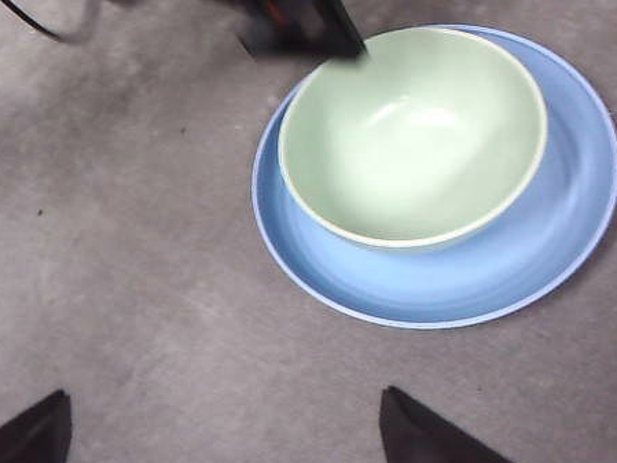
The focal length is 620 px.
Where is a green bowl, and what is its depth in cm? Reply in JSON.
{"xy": [412, 142], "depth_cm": 39.4}
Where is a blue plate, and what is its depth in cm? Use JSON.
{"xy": [485, 276], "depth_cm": 34.9}
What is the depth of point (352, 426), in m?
0.338
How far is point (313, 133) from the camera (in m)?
0.385
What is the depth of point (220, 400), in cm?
36.5
